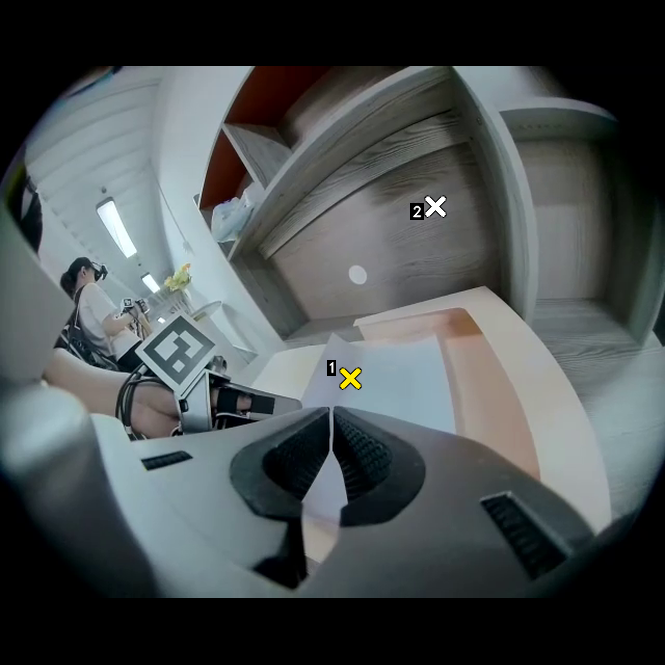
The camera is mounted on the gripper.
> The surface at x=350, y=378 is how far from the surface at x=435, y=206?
33.1 cm.
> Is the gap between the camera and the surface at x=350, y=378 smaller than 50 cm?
Yes.
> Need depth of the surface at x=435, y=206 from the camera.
19.0 cm.
